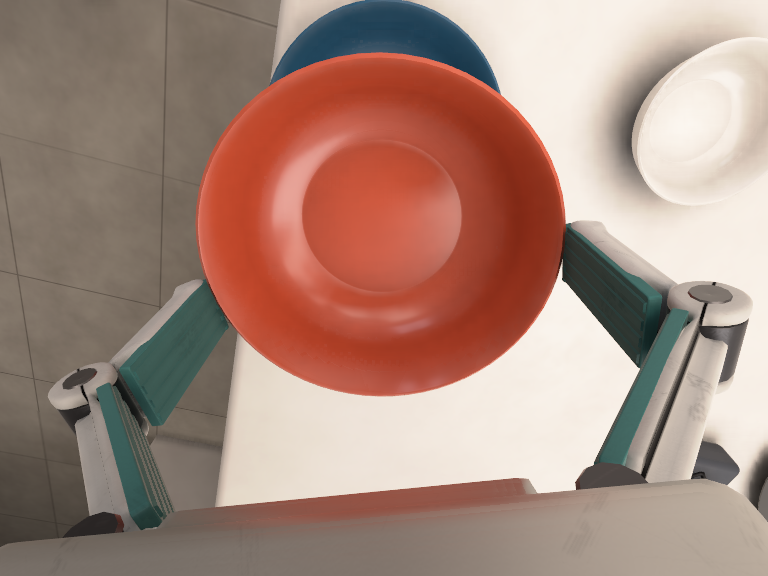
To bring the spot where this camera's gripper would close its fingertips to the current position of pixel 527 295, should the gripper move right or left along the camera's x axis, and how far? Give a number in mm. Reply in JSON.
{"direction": "right", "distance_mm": 61}

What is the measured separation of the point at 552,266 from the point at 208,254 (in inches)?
5.35

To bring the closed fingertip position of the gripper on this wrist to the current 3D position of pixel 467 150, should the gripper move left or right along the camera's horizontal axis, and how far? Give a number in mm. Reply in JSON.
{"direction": "right", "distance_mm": 35}

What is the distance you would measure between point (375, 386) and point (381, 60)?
13.6 centimetres

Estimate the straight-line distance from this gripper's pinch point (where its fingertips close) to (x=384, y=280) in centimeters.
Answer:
4.6

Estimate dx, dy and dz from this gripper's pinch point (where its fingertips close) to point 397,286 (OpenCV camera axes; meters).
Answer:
(0.007, 0.003, 0.047)

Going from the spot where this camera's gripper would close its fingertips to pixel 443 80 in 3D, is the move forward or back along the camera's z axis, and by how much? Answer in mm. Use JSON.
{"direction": "back", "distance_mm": 33}

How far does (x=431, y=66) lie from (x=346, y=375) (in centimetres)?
13.5

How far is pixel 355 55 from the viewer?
0.430 ft

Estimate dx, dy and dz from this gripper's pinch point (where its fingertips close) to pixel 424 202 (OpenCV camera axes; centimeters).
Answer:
(1.9, -3.7, 2.5)

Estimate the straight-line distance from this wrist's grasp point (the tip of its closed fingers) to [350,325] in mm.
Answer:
55

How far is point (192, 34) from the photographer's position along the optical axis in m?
1.042

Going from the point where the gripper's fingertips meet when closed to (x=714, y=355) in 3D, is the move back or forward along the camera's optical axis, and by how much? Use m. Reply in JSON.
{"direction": "back", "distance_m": 0.076}

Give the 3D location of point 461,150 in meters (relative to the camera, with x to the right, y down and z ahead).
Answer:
(0.033, -0.059, 0.181)

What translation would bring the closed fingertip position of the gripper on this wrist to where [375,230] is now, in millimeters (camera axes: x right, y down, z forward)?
(-4, -24, 32)

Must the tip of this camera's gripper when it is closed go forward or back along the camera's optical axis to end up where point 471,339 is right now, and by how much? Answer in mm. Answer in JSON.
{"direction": "forward", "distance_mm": 27}

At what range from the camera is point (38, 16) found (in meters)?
1.028

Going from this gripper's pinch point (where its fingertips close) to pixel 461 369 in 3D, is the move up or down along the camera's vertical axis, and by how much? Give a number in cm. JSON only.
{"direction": "down", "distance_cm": 4.1}

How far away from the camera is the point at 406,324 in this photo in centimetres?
22.0

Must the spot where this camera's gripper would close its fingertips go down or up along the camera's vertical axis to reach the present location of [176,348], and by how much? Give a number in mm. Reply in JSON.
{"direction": "down", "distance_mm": 24}
